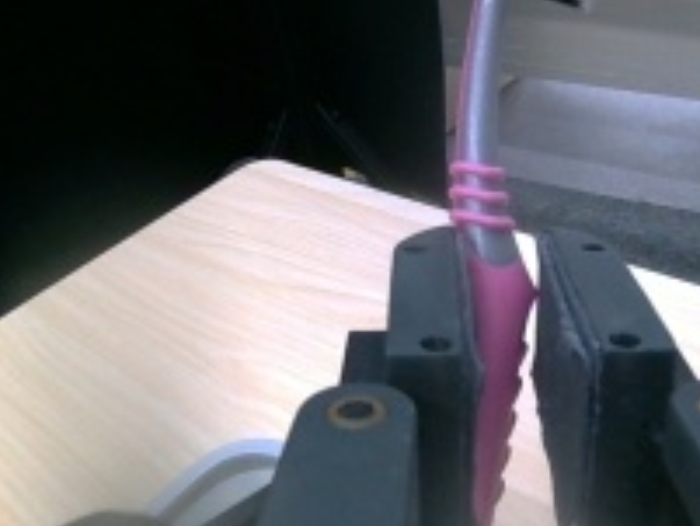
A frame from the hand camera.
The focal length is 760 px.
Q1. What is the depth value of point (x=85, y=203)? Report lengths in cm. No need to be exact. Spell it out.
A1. One hundred twenty-one centimetres

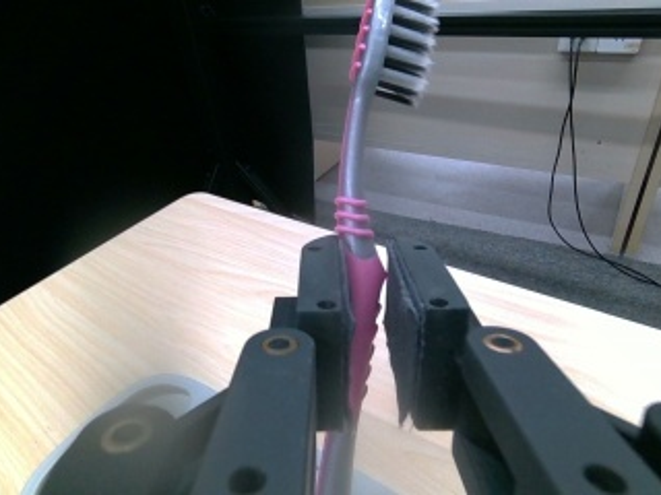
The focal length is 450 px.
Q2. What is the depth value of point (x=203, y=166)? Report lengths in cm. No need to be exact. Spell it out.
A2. One hundred thirty-eight centimetres

